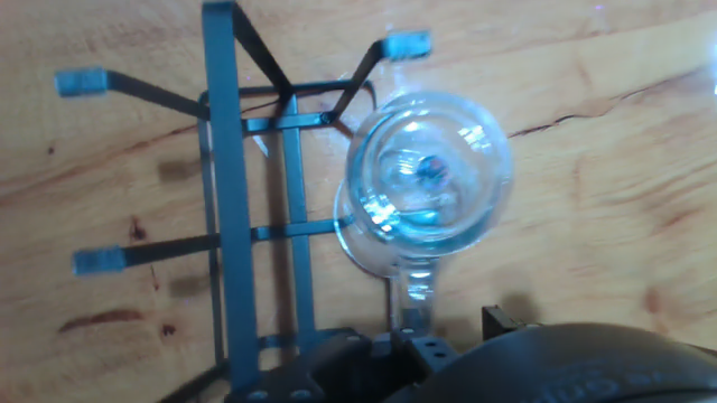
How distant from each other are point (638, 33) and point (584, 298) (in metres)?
0.192

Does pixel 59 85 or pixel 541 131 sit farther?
pixel 541 131

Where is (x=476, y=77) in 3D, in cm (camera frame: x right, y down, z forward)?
(7.9, -9.0, 36.2)

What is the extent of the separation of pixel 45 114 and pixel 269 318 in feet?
0.717

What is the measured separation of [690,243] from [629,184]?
60 millimetres

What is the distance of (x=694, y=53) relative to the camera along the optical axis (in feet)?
1.180

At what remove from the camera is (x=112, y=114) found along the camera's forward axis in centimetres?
36.7

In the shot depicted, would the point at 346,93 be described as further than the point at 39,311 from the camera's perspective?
No

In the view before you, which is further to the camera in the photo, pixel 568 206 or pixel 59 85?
pixel 568 206

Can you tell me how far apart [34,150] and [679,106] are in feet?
1.517

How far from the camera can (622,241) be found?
360 mm

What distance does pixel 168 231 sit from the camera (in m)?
0.366

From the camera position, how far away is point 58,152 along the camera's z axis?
36.7cm

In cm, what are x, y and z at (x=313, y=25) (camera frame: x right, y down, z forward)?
(-3.8, -12.8, 36.4)

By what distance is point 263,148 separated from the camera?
364 millimetres

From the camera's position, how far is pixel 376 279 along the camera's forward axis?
362 mm

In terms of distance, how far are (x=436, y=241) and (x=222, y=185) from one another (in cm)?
9.3

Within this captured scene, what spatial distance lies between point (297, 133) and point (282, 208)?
55 millimetres

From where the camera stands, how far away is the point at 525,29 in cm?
36.2

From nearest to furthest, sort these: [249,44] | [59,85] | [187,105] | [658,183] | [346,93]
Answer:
1. [59,85]
2. [249,44]
3. [187,105]
4. [346,93]
5. [658,183]

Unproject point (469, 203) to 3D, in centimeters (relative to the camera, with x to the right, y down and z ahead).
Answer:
(4.5, 0.0, 21.9)

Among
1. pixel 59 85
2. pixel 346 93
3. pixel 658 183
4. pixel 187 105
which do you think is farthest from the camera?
pixel 658 183

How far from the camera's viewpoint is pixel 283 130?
1.188 feet
